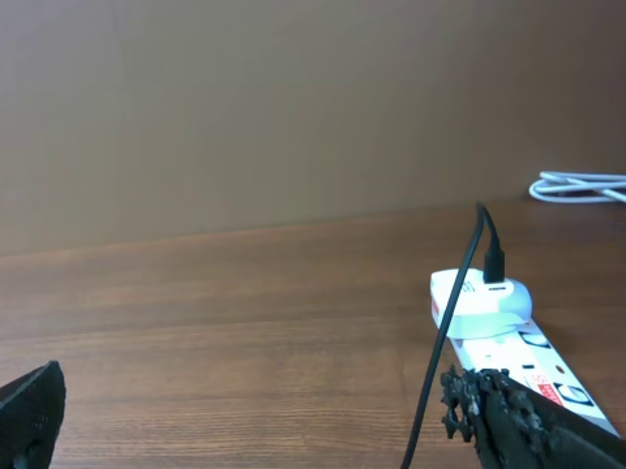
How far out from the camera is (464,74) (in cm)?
56.6

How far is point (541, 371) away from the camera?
0.305 metres

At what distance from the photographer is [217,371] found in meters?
0.365

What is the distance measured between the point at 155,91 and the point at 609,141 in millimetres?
616

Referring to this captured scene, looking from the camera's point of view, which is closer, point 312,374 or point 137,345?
point 312,374

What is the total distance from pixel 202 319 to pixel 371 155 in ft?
1.075

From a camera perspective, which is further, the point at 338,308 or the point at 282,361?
the point at 338,308

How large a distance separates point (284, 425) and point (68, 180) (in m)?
0.506

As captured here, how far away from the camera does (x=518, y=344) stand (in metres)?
0.330

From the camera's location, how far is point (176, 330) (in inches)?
16.63

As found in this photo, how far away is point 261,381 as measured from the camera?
351 millimetres

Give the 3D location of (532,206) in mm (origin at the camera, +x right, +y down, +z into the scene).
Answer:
(294, -38, 603)

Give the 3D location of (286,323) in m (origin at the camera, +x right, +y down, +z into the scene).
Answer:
(-0.028, 0.088, 0.419)

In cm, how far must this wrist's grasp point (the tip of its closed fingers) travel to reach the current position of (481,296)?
27.8

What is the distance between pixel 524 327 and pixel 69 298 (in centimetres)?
49.3

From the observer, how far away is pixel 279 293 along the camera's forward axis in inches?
18.46

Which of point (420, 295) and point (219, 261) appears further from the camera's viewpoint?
point (219, 261)

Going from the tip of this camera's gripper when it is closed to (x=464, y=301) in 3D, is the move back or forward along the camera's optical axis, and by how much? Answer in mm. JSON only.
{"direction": "forward", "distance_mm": 242}

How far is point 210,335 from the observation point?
0.411 meters

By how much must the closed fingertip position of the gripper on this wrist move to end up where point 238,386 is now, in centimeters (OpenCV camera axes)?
(-5.3, 9.2, 25.3)

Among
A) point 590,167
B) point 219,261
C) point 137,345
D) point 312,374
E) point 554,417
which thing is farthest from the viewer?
point 590,167

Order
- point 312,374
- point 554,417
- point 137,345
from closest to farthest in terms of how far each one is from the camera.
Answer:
point 554,417 < point 312,374 < point 137,345

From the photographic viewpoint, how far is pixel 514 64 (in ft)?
1.848

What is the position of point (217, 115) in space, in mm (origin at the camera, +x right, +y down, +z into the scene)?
(-133, -164, 572)

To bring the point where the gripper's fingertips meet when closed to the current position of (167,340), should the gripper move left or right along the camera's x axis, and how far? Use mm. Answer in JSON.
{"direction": "left", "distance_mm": 135}

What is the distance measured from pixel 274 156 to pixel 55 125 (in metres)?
0.318

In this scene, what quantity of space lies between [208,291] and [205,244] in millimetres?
132
